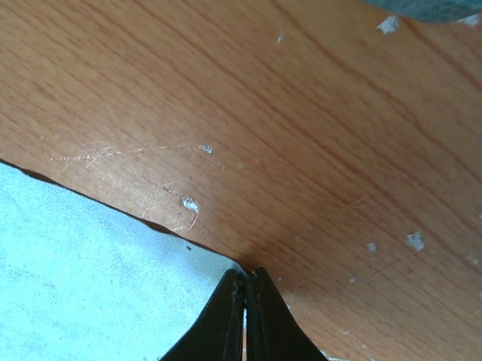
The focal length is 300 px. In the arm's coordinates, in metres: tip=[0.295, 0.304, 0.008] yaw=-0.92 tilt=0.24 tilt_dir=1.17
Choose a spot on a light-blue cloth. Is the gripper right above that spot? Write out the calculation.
Light-blue cloth: at (98, 286)
Going straight down, the gripper lands at: (245, 278)
Gap right in the image ≈ -0.053 m
Gap up in the image ≈ -0.006 m
Image right, in the arm's axes = (cos(yaw), sin(yaw)) = (cos(-0.92), sin(-0.92)) = (0.606, -0.796)
Image up, in the arm's axes = (-sin(yaw), cos(yaw)) = (0.796, 0.606)
Move = gap right × image right + gap up × image up = -0.053 × (0.606, -0.796) + (-0.006) × (0.796, 0.606) = (-0.037, 0.039) m
Goal = tip + move = (0.295, 0.304) + (-0.037, 0.039) = (0.258, 0.343) m
Distance to move = √((-0.037)² + 0.039²) = 0.054 m
Lined up (within 0.02 m)? 0.054 ≥ 0.02, so no
